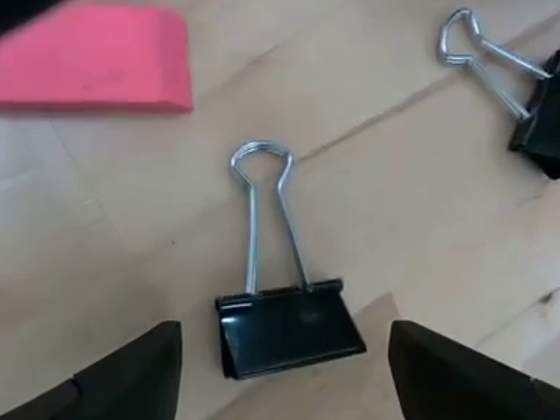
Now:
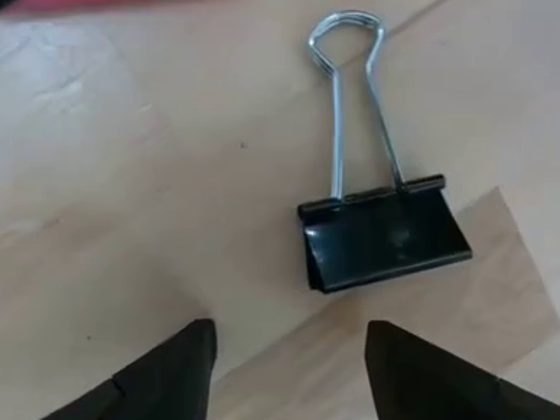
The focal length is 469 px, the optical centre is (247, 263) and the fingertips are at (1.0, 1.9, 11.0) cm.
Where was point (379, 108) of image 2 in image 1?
[288, 221]
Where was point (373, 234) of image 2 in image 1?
[281, 327]
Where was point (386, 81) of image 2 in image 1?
[295, 198]
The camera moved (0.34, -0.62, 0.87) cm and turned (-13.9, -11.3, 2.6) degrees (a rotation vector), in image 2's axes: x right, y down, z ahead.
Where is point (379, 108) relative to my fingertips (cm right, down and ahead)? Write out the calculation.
In image 1: (288, 221)
Lens distortion: small, but the parallax is too slight for a reliable depth
Estimated depth ≈ 9.1 cm
Right of the camera = (x - centre x) × depth / focal length = (379 - 247) × 9.1 / 469 = 2.6 cm
Down from the camera = (y - centre y) × depth / focal length = (108 - 263) × 9.1 / 469 = -3.0 cm
Offset = (right, down, depth) - fingertips = (2.6, -3.0, 9.1) - (1.0, 1.9, 11.0) = (1.6, -4.9, -1.9) cm
Between the fingers? no
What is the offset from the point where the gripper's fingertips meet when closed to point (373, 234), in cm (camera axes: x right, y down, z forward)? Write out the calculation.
In image 1: (281, 327)
Lens distortion: small
Corrected for the turn = (281, 327) rotated by (13.9, 11.3, -2.6) degrees = (377, 209)
Parallax in y = 209 - 234 = -25 px
Pixels from centre = 209 - 263 = -54 px
Depth = (focal length × move down - pixels from centre × move ahead) / parallax = (469 × (-0.62) - (-54) × 0.87) / (-25) = (-290.78 - (-46.98)) / (-25) = -243.8 / (-25) = 9.8 cm
Right of the camera = (x - centre x) × depth / focal length = (373 - 247) × 9.8 / 469 = 2.6 cm
Down from the camera = (y - centre y) × depth / focal length = (234 - 263) × 9.8 / 469 = -0.6 cm
Offset = (right, down, depth) - fingertips = (2.6, -0.6, 9.8) - (1.0, 1.9, 11.0) = (1.6, -2.5, -1.2) cm
Between the fingers? no
